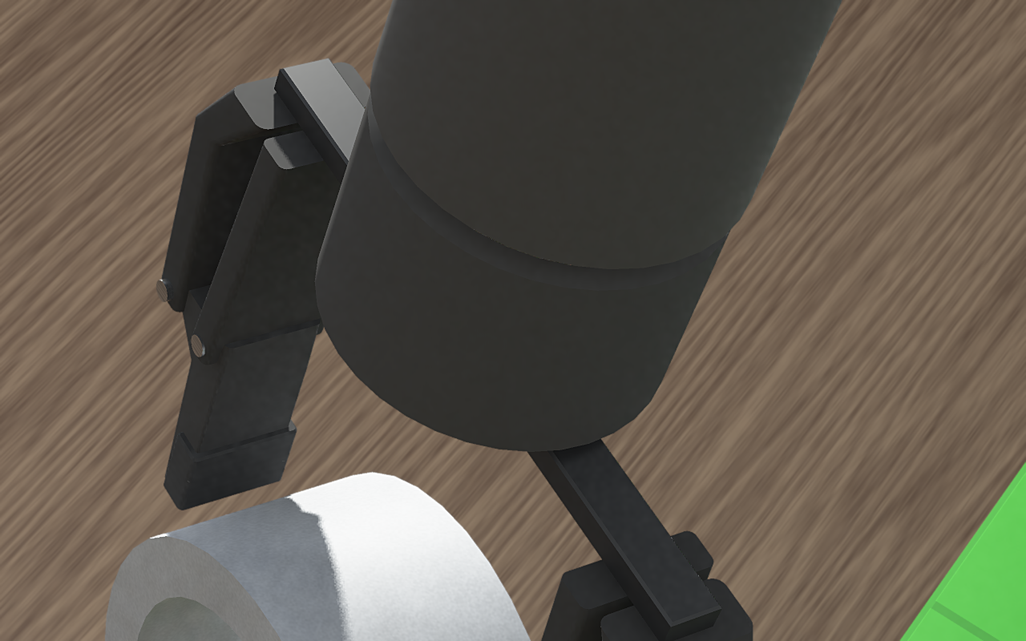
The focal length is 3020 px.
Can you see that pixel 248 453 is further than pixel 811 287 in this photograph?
No

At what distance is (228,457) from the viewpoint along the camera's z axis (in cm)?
61.1

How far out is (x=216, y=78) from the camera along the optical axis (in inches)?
71.58

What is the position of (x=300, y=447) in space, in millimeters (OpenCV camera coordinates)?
(-117, 70, 1666)

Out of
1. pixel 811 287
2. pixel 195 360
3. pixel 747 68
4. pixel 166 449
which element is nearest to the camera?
pixel 747 68

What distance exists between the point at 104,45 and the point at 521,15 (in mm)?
1413

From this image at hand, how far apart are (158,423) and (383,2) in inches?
13.82

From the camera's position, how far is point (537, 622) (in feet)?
5.313

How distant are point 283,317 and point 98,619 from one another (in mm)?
1022

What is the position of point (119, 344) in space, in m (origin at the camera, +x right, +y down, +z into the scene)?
(-0.220, 0.014, 1.690)

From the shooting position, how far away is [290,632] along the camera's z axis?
566mm

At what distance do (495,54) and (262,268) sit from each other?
0.445 ft

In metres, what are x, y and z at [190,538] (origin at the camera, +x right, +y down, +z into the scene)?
(-0.063, 0.043, 0.590)

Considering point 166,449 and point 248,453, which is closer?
point 248,453

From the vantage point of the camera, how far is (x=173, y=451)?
0.612 metres

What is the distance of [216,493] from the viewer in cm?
61.9

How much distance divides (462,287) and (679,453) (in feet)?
4.042

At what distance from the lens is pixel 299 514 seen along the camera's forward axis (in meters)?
0.598

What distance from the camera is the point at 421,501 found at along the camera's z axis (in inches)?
23.67

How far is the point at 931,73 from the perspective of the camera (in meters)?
1.905

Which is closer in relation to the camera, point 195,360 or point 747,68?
point 747,68

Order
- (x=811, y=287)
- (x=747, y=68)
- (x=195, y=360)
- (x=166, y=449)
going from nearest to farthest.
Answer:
(x=747, y=68) → (x=195, y=360) → (x=166, y=449) → (x=811, y=287)

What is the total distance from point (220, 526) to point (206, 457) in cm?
1.8
